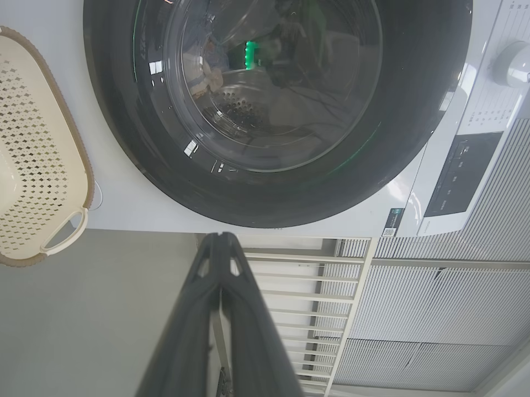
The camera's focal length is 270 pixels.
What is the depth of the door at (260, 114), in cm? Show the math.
Real size ≈ 45.4 cm
Edges: (102, 114), (440, 114)
Size in pixels = 440 - 102 = 338 px
Depth = focal length * real size / size in pixels = 270 * 45.4 / 338 = 36.3 cm
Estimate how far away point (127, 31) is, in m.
0.335
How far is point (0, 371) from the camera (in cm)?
43.2
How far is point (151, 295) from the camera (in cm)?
102.1
